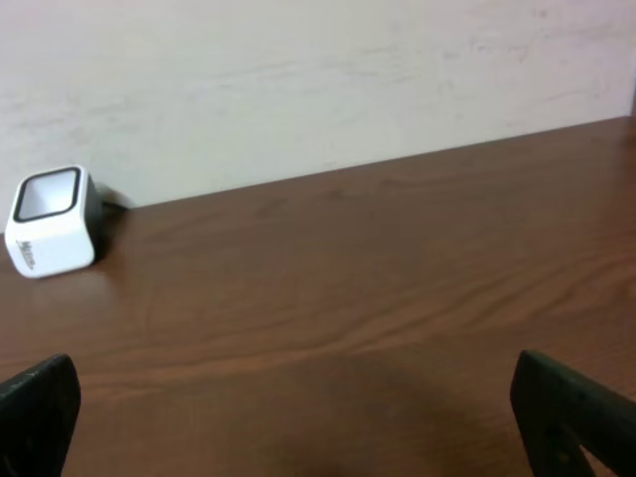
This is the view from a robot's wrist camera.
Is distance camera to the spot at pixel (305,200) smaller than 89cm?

Yes

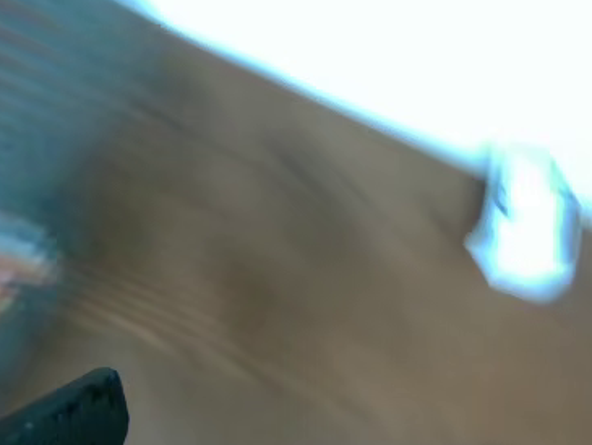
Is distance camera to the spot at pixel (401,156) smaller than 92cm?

Yes

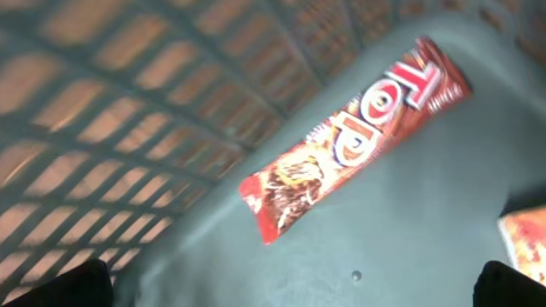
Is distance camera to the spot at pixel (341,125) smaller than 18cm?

No

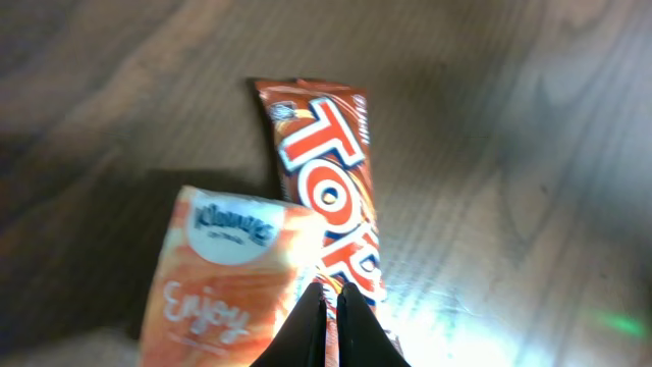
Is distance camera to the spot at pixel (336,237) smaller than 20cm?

Yes

